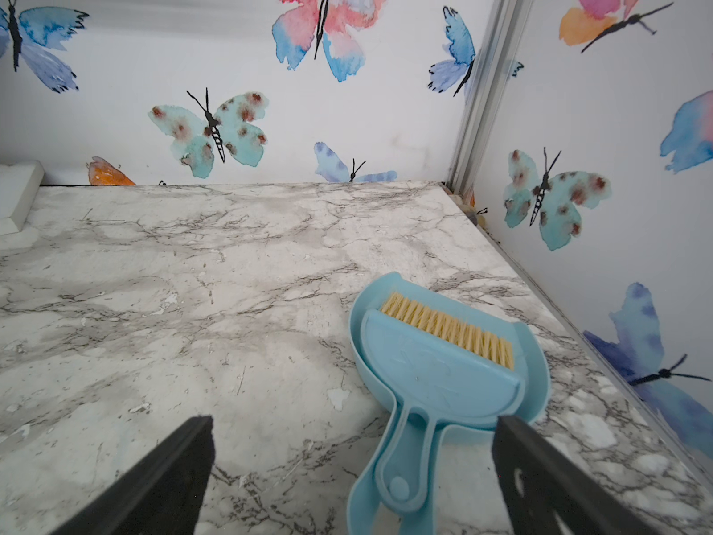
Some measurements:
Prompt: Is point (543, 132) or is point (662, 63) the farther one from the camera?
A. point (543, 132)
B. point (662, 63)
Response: A

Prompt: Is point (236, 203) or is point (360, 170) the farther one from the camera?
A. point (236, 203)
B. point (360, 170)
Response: B

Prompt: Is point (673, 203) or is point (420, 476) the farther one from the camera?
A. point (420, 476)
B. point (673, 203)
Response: B

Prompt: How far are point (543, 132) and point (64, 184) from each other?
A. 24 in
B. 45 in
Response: A

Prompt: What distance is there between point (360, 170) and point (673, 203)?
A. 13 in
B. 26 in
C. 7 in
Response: A

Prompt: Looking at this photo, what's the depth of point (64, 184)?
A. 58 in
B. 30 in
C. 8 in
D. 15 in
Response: D

